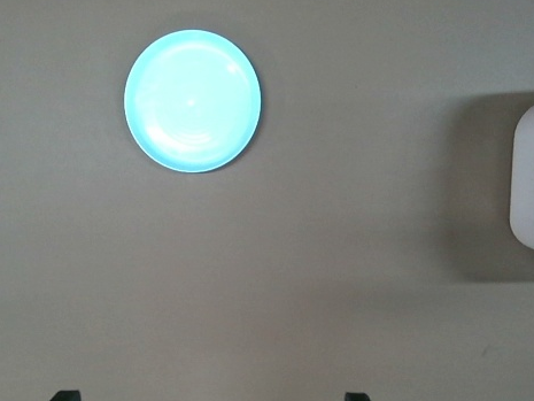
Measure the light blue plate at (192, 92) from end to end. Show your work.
True span ≈ 18.5 cm
Edges: (192, 30), (192, 171)
Span in pixels = 171 - 30 = 141 px
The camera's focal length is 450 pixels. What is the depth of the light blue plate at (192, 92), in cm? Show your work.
Distance = focal length × true span / span in pixels = 450 × 18.5 / 141 = 59.0 cm
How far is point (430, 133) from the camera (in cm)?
60.2
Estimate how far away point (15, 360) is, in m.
0.695
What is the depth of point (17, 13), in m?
0.607
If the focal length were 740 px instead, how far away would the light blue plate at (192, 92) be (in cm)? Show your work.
Distance = focal length × true span / span in pixels = 740 × 18.5 / 141 = 97.1 cm
